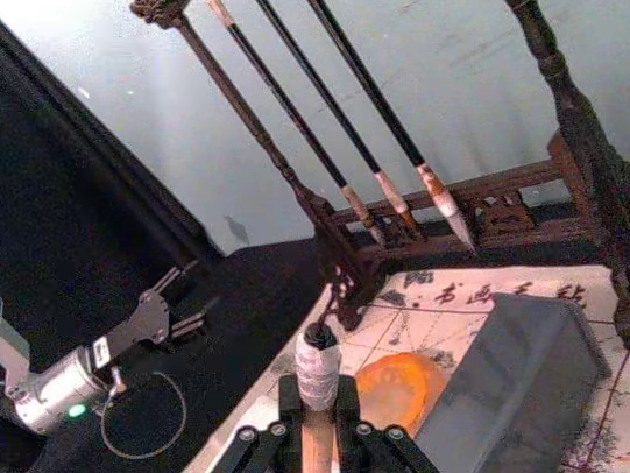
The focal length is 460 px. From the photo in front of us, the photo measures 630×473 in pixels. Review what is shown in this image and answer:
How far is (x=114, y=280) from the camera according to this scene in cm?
96.3

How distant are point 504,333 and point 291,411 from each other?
0.523 feet

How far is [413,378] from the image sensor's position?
32.6 cm

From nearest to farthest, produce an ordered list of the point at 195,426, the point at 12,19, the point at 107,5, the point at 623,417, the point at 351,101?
the point at 623,417
the point at 351,101
the point at 195,426
the point at 107,5
the point at 12,19

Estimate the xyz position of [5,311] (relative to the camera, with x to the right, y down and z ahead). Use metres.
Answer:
(-0.601, 0.146, 0.857)

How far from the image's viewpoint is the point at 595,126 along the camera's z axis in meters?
0.25

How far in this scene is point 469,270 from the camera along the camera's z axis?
42.6cm

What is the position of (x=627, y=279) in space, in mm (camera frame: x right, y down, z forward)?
(184, 25, 275)

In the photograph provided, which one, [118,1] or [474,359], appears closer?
[474,359]

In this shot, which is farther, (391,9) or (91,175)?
(91,175)

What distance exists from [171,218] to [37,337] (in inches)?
14.17

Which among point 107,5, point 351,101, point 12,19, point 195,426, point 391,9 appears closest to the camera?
point 391,9

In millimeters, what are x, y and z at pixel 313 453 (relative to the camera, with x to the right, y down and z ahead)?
(0, 73, 152)

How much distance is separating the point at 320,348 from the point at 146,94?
29.75 inches

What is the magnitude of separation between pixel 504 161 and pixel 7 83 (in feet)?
3.06

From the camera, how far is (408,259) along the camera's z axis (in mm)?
506

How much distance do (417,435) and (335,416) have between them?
0.11 meters

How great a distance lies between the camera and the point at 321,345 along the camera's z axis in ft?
0.43

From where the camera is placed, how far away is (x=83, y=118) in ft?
3.09

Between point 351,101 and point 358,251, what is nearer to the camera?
point 358,251

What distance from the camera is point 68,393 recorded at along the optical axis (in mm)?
437

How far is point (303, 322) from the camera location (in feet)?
1.82

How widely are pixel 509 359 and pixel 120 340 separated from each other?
0.38 meters
